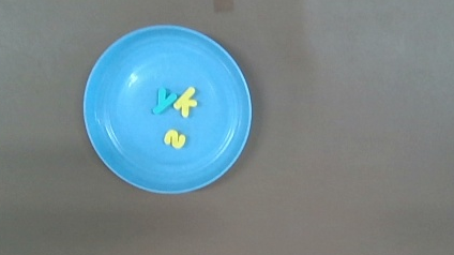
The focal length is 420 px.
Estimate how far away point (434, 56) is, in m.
0.509
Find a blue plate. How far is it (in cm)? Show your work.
Pixel: (151, 64)
Endpoints: (84, 109), (251, 109)
Size in pixels = 251 - 84 = 167 px
True size ≈ 19.6 cm
Depth = focal length · true size / size in pixels = 420 · 19.6 / 167 = 49.3 cm
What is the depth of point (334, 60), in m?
0.507
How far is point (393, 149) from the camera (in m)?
0.528
